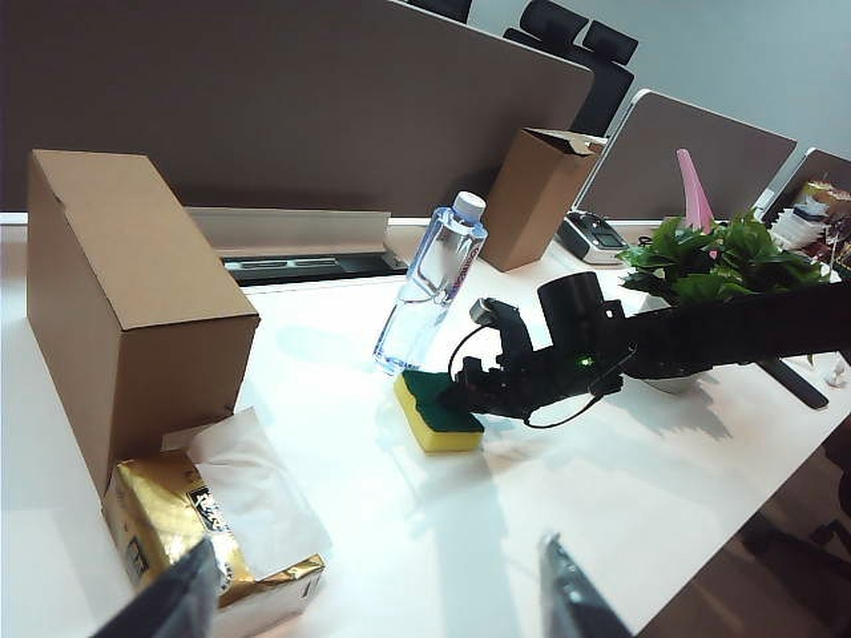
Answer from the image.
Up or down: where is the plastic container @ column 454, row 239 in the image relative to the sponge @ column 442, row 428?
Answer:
up
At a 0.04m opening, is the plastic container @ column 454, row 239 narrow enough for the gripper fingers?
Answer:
no
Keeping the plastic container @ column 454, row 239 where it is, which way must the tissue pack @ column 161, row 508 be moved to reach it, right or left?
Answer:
right
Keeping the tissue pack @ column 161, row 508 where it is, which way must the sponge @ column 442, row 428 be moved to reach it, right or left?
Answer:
left
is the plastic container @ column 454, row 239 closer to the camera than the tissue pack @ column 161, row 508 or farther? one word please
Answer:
farther
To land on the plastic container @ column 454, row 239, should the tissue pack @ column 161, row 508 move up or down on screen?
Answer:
up
